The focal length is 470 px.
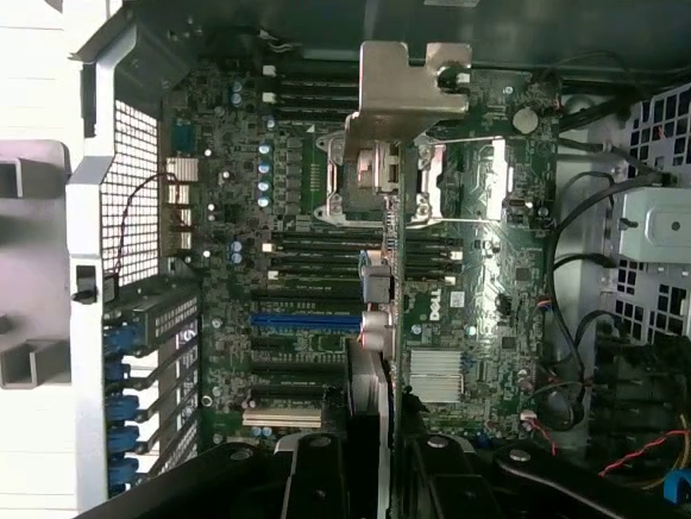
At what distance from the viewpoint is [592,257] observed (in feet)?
1.28

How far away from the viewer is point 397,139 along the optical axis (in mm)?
131

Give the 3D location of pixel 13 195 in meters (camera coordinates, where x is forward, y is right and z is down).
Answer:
(0.368, -0.262, -0.050)

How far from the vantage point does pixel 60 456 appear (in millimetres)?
419

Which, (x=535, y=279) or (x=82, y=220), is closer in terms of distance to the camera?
(x=82, y=220)

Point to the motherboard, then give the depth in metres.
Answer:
(492, 281), 0.383 metres

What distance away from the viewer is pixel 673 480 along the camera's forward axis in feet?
0.97

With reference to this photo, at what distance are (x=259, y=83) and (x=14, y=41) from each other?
0.688ft

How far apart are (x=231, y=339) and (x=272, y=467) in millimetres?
300

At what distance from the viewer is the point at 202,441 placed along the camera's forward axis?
0.40 meters

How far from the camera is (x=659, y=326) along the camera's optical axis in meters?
0.34

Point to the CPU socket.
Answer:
(362,181)

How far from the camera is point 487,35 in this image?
30.5cm

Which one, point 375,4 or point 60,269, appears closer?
point 375,4

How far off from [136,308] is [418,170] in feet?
0.75

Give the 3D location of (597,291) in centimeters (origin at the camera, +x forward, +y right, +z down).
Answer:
(39.9, 21.7, 2.7)

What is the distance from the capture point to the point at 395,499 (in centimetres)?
12.1

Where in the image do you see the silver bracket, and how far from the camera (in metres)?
(402, 91), 0.105 metres

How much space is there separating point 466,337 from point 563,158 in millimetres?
167

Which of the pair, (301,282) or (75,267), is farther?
(301,282)
